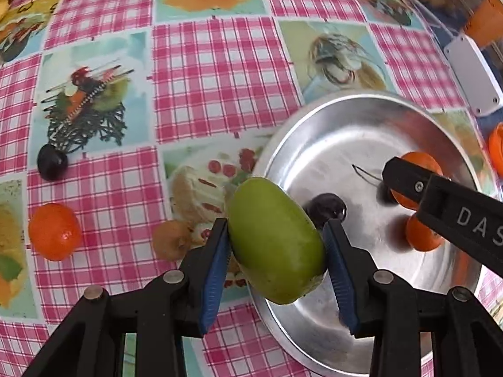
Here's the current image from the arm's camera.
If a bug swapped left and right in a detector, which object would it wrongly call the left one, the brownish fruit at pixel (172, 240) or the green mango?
the green mango
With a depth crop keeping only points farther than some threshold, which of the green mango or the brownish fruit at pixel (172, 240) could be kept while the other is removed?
the brownish fruit
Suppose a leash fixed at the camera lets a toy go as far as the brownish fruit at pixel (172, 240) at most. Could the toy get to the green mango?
yes
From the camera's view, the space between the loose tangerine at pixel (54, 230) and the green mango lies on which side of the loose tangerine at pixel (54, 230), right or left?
right
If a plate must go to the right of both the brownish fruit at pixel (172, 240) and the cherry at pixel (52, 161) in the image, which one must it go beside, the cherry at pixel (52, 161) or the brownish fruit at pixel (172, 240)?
the brownish fruit
